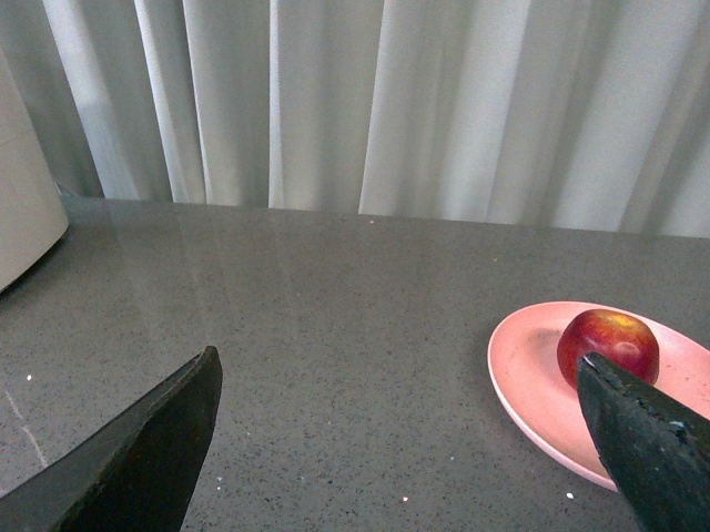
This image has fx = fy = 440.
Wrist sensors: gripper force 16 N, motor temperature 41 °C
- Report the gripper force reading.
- 16 N
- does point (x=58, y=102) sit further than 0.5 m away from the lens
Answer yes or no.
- Yes.
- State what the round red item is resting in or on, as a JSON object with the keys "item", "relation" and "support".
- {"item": "round red fruit", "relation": "in", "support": "pink dish"}
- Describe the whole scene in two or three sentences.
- A dark gray speckled surface stretches back to a pale gray curtain. A pink dish holding a round red fruit sits on the right, and part of a pale rounded object shows at the left edge. Two dark gripper fingers reach in from the bottom corners.
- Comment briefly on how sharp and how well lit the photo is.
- Fairly sharp, with soft, even lighting
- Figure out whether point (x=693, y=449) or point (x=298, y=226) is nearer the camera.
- Point (x=693, y=449).
